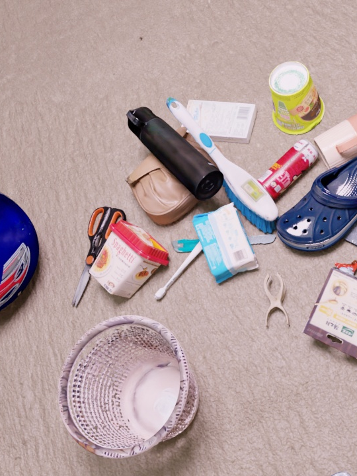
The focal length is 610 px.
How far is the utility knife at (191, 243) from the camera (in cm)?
121.7
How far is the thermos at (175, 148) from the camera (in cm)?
117.3
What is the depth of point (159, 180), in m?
1.207
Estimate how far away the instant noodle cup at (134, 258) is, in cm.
121.4
